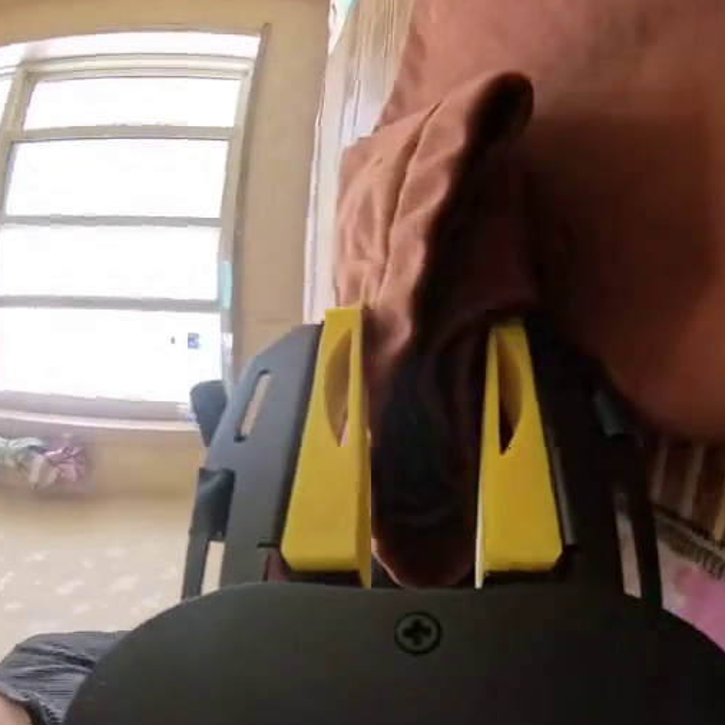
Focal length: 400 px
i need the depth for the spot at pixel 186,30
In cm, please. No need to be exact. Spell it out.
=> One hundred forty-nine centimetres.
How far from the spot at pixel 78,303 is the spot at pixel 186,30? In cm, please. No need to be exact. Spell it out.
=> One hundred forty-eight centimetres.
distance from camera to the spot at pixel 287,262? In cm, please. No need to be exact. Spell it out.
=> One hundred eighty centimetres.
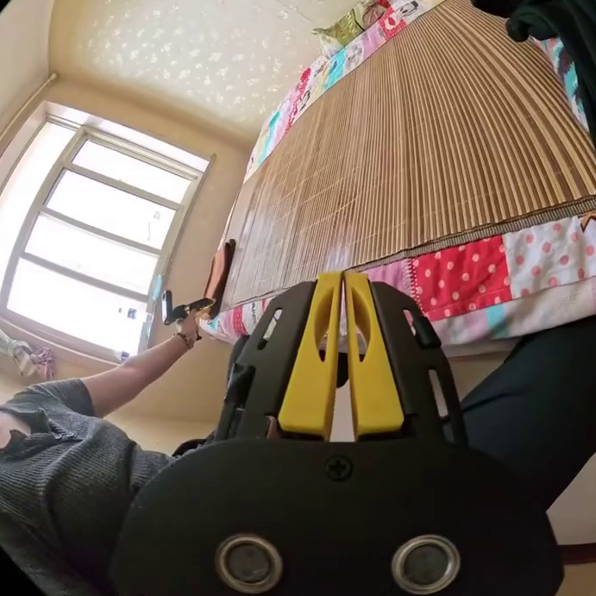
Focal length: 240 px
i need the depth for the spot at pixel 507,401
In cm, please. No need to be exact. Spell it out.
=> Fifteen centimetres.
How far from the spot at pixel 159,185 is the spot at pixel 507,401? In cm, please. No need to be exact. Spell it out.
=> Two hundred seventy-five centimetres.
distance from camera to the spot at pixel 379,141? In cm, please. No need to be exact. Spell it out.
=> Forty-three centimetres.
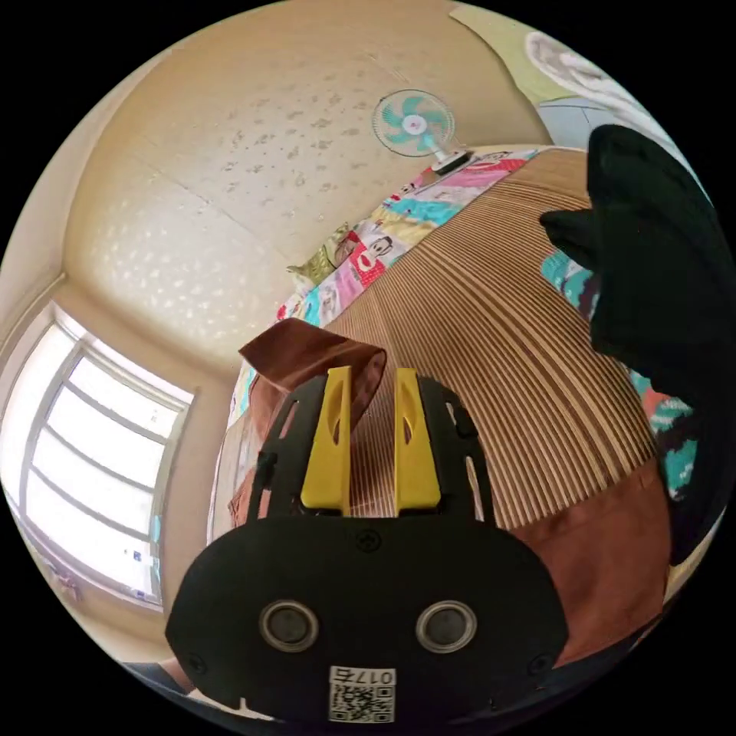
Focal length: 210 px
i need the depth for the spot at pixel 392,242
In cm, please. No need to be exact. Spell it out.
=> Seventy-six centimetres.
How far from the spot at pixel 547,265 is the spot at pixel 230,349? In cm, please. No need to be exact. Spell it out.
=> Two hundred twenty-three centimetres.
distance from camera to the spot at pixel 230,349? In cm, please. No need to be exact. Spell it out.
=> One hundred seventy-nine centimetres.
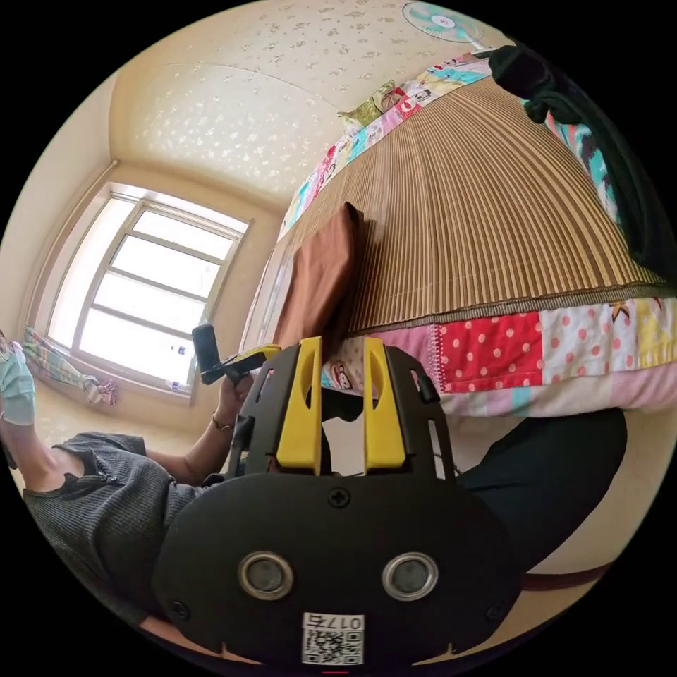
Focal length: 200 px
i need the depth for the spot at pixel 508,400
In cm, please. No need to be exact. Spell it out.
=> Sixteen centimetres.
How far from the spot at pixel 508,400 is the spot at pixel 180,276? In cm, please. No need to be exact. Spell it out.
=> Two hundred fifty-three centimetres.
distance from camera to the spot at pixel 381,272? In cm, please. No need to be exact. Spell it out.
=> Thirty-four centimetres.
